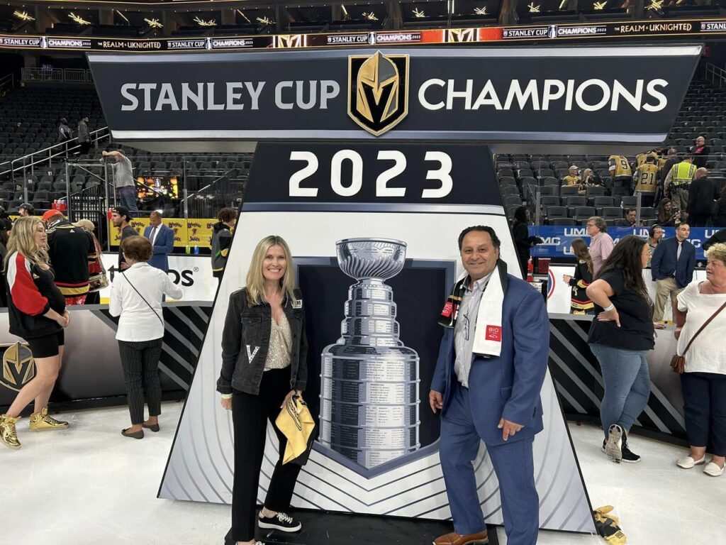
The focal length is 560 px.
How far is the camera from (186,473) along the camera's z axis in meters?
3.10

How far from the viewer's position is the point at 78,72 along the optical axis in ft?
81.6

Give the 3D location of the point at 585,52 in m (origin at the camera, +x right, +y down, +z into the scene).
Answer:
(1.04, -1.02, 2.60)

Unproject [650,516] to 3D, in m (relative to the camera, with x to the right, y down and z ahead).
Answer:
(1.58, 1.34, 3.06)

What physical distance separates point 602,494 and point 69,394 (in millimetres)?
4066

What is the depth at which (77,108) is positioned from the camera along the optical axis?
72.8 feet

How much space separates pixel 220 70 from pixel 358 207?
99 cm

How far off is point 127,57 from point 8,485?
2598 millimetres

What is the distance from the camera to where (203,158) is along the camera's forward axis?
1775cm

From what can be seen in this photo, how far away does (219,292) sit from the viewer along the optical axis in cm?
302

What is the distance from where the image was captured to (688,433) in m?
3.73

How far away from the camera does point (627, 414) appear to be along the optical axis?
3.79 metres

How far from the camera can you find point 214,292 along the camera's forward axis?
348 inches

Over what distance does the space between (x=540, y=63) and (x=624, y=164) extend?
31.0 ft

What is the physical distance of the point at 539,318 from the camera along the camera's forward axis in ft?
7.49

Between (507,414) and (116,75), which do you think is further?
(116,75)

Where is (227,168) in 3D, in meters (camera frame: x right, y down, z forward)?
(-3.19, -2.45, 13.16)

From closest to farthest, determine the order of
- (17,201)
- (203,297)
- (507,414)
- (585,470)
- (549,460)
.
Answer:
1. (507,414)
2. (549,460)
3. (585,470)
4. (203,297)
5. (17,201)

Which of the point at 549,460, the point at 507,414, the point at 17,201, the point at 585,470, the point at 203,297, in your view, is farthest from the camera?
the point at 17,201

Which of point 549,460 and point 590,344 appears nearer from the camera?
point 549,460

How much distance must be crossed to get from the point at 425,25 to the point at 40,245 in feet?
81.6

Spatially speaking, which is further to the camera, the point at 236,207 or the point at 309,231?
the point at 236,207

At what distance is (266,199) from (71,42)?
2583cm
